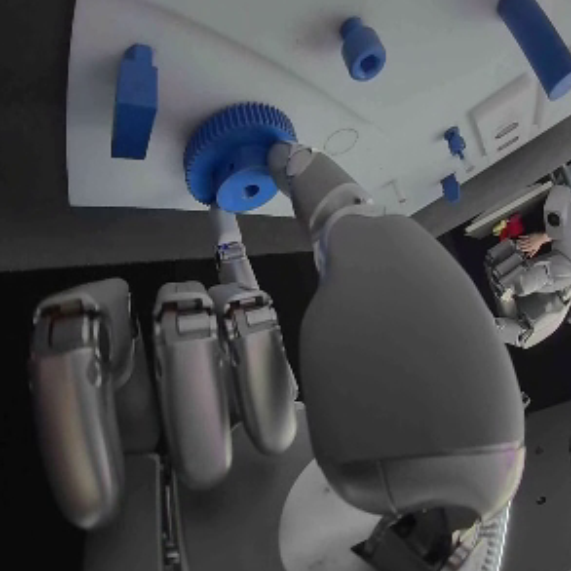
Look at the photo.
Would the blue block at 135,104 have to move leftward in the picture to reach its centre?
No.

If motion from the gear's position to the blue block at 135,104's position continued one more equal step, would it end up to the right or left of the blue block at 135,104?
Left.

